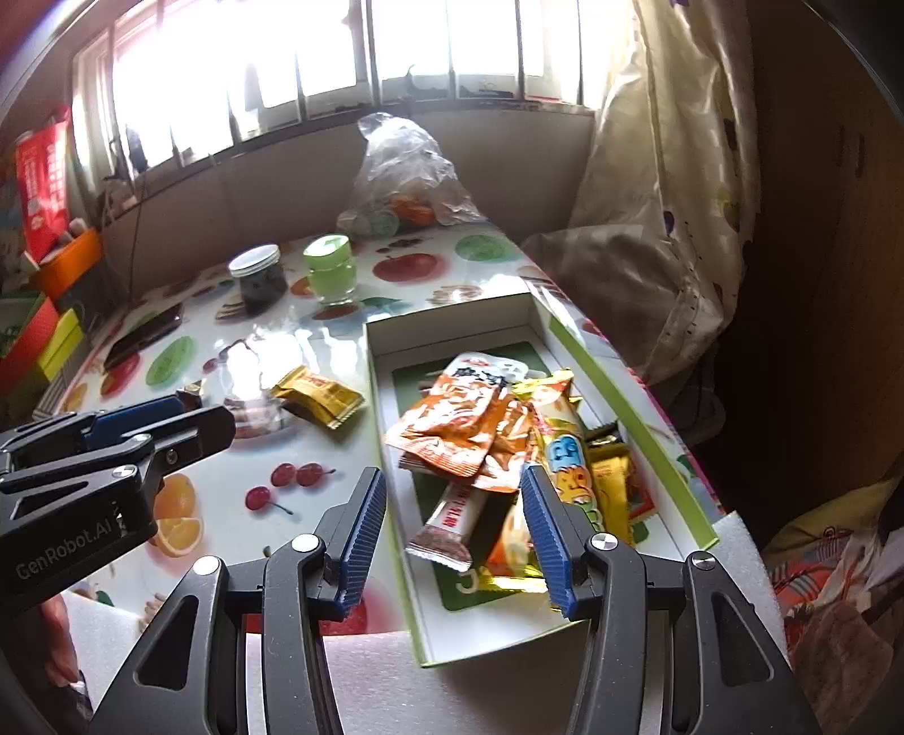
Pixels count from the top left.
With the gripper fingers opening to 6 centimetres, is the yellow snack bar at (327, 399) narrow enough to fit between them? Write 1 for yes and 0 for no.
1

camera-relative depth of the yellow snack bar at (327, 399) versus the box at (456, 621): farther or closer?
Farther

quick one: in the image, would the yellow snack bar at (327, 399) go down or up to get to the box at (456, 621)?
Down

